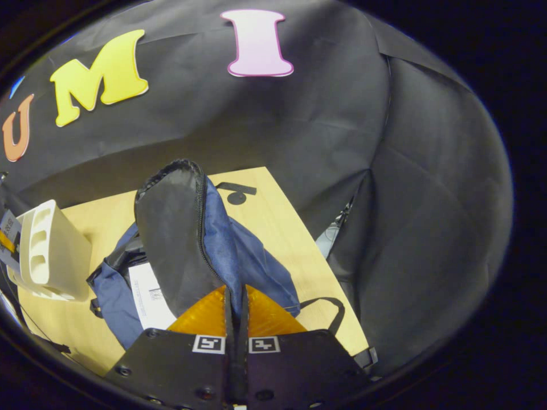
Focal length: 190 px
Prompt: Which is more close to camera, point (x=354, y=226) or point (x=141, y=275)? Reply in plain English.
Response: Point (x=141, y=275) is nearer.

Prompt: what's the real distance point (x=354, y=226) to point (x=187, y=126)
Answer in centimetres. Reply in plain English.
Response: Estimated: 88.0 centimetres.

Prompt: What's the camera depth reading for point (x=80, y=268) (centimetres)? Reply in plain English.
Response: Approximately 24.3 centimetres.

Prompt: How far does point (x=269, y=246) lie from the point of view of this shot (centimetres)? Reply in plain English.
Response: It's 42.4 centimetres away.

Prompt: Camera-to-point (x=187, y=126) range (centimetres)? Reply in plain English.
Response: 44.0 centimetres from the camera.

